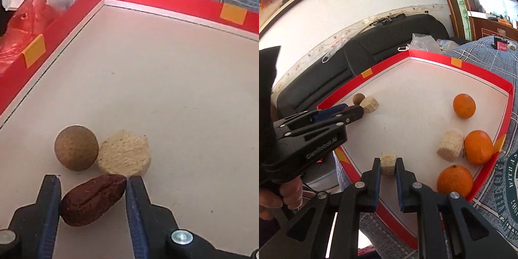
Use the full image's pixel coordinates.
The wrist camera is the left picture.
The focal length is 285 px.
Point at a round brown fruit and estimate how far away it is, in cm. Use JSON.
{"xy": [76, 148], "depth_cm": 13.4}
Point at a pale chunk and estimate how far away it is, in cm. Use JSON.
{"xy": [125, 153], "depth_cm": 13.1}
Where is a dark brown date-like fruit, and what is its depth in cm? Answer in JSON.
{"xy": [92, 206], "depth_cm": 10.9}
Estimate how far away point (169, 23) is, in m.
0.251
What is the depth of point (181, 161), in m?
0.148
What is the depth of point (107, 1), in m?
0.275
